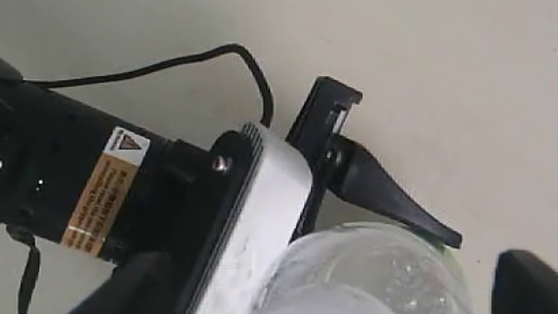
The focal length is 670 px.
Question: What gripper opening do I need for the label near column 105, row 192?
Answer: 0.6 inches

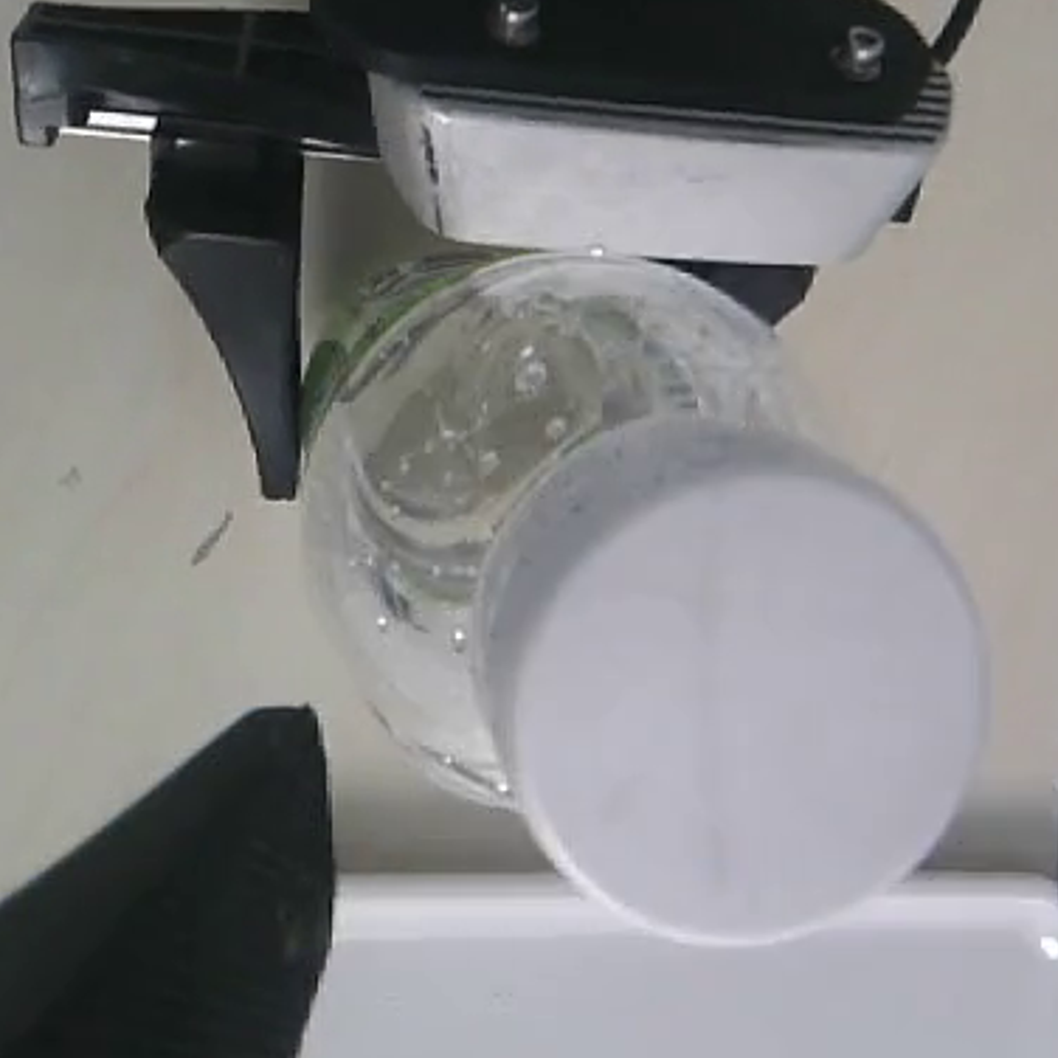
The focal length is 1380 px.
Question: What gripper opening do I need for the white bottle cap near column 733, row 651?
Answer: 1.5 inches

